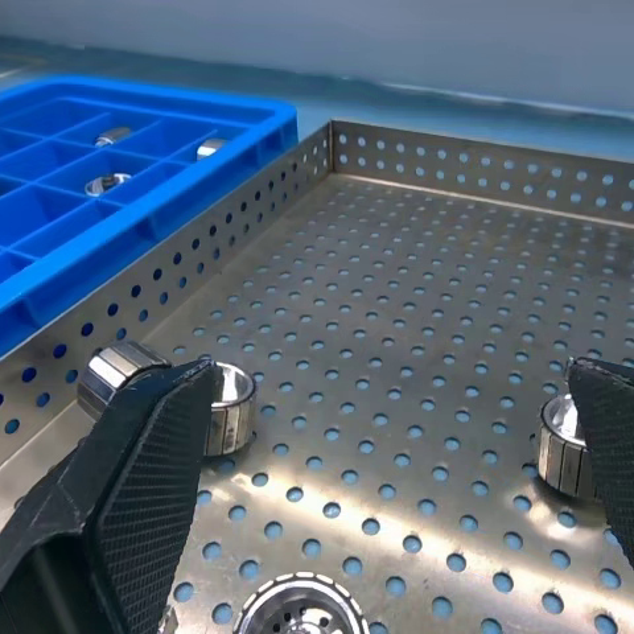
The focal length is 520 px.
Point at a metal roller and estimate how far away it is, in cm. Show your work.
Location: (300, 612)
Edges: (246, 603), (355, 603)
Apparent span = 355 − 246 = 109 px
Physical span ≈ 3.9 cm
Distance = focal length × physical span / apparent span = 520 × 3.9 / 109 = 18.6 cm
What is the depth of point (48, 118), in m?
0.50
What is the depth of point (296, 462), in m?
0.24
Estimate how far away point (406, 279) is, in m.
0.36
